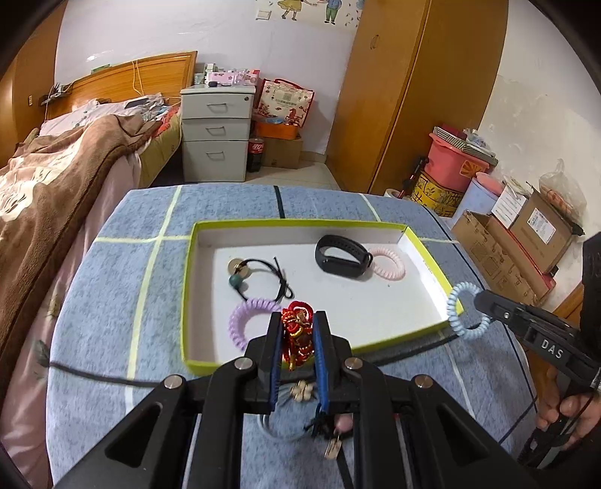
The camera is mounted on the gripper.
[INFO] the blue checked cloth @ [113, 271] depth (from camera): 193 mm
[INFO] the shallow tray @ [430, 262] camera range: 261 mm
[INFO] point [113, 248] vs point [469, 208] farther: point [469, 208]
[INFO] nearest to cam (point [160, 276]|point [302, 115]): point [160, 276]
